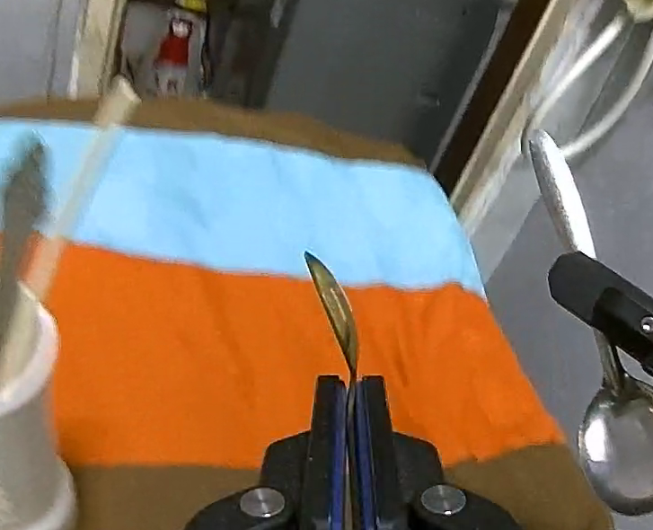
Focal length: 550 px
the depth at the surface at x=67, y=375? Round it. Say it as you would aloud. twenty-seven centimetres
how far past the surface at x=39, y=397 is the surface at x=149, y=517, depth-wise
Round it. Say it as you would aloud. ten centimetres
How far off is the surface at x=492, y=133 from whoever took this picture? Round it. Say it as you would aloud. ninety-eight centimetres
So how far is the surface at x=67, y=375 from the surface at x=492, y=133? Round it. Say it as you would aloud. eighty-nine centimetres
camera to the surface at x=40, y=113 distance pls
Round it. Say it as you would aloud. forty-four centimetres
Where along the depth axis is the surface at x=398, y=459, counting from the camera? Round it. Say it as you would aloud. nine centimetres
